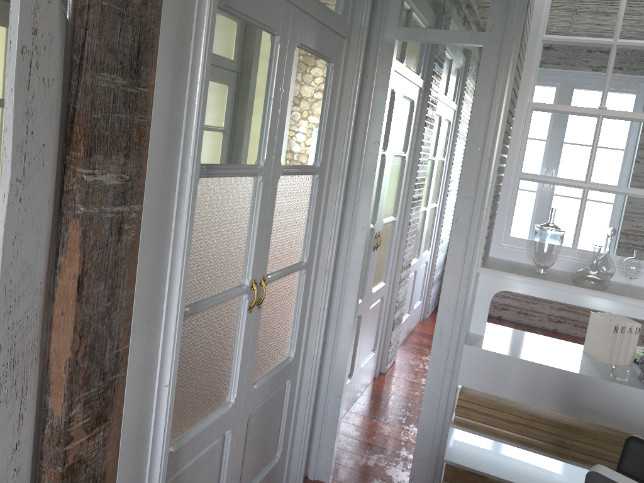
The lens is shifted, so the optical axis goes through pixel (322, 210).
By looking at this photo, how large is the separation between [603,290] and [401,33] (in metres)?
1.37

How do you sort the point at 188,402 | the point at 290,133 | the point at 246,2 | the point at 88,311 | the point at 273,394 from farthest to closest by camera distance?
1. the point at 273,394
2. the point at 290,133
3. the point at 188,402
4. the point at 246,2
5. the point at 88,311

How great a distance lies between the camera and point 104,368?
1.23m

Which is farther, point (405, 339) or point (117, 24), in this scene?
point (405, 339)

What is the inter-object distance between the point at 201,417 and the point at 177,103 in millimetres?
1048

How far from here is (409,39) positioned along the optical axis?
95.7 inches

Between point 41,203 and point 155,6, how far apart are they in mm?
473

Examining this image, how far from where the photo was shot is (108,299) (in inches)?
47.6

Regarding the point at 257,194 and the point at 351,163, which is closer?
the point at 257,194

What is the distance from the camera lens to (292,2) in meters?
1.83

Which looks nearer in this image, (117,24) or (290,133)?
(117,24)

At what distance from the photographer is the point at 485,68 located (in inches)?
91.5

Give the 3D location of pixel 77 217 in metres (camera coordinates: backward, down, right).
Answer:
(-1.10, 0.01, -0.48)

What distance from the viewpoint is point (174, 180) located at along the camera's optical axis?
53.2 inches

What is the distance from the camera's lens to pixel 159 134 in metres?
1.27

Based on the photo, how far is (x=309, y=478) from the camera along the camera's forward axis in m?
2.75

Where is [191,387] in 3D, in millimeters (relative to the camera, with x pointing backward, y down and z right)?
(-1715, 546, -402)

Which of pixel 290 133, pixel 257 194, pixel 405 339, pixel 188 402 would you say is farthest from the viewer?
pixel 405 339

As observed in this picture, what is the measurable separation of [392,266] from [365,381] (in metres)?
0.81

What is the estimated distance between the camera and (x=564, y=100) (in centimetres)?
255

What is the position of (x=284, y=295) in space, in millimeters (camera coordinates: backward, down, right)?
(-2269, 349, -152)

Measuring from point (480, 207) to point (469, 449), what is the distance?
1173 mm

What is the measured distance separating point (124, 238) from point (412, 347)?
3.92m
